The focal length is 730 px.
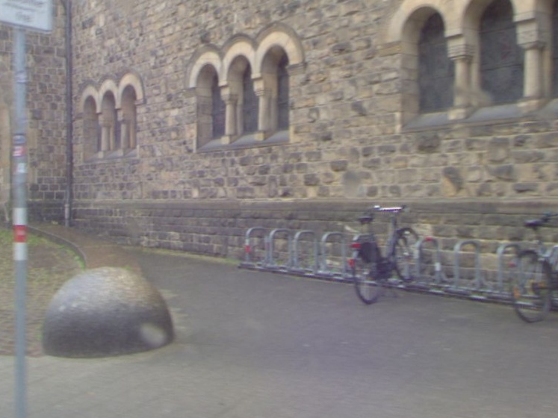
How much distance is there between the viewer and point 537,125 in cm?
925

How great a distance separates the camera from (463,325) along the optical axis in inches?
304

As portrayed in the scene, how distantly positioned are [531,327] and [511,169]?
2589mm

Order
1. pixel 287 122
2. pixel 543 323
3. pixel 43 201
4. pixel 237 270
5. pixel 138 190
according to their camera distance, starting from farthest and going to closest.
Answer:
pixel 43 201 > pixel 138 190 > pixel 287 122 > pixel 237 270 > pixel 543 323

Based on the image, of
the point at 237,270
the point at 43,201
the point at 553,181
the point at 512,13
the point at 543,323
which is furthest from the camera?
the point at 43,201

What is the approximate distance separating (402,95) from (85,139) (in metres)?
10.6

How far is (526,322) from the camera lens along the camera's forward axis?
25.2 ft

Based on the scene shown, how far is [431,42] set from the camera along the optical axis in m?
10.9

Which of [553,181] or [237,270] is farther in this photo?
[237,270]

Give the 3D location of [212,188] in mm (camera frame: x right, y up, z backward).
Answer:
(-1342, 388, -14473)

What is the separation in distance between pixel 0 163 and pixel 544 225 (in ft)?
49.3

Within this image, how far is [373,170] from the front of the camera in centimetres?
1127

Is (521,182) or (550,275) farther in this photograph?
(521,182)

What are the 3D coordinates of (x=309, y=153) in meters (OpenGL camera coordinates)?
(0.48, 0.89, -12.24)

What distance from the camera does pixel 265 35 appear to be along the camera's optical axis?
13.1 metres

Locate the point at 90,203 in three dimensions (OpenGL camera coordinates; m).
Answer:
(-4.87, 0.13, -18.42)

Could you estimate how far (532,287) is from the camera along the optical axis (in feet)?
25.4

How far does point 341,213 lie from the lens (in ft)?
38.1

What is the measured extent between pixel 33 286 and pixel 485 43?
282 inches

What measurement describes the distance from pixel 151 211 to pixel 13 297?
660 cm

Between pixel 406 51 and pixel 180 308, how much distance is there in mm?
4989

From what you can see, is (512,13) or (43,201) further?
(43,201)

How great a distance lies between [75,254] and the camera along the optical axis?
1349cm
